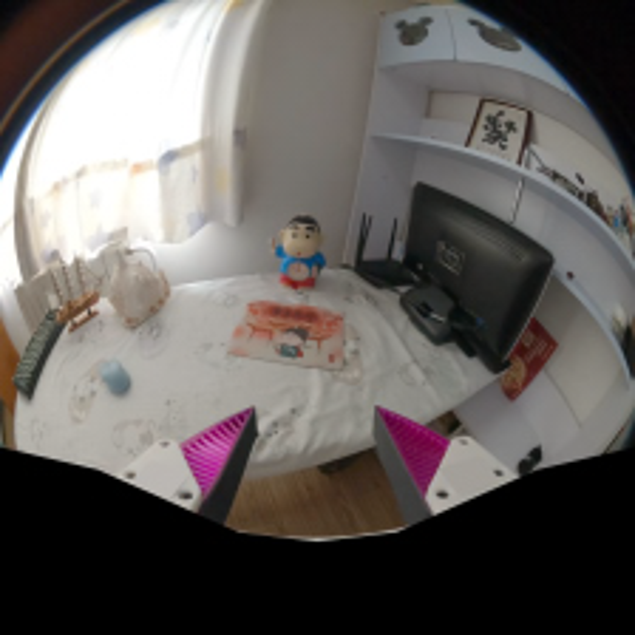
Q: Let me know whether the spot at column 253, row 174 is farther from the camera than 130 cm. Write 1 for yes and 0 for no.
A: 0
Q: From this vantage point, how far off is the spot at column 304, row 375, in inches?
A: 19.9 in
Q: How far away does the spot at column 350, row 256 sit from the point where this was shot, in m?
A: 1.108 m
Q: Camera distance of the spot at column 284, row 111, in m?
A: 0.637 m
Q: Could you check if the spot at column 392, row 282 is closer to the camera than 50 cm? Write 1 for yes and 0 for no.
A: 0
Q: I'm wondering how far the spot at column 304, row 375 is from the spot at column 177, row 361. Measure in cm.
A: 28.3 cm
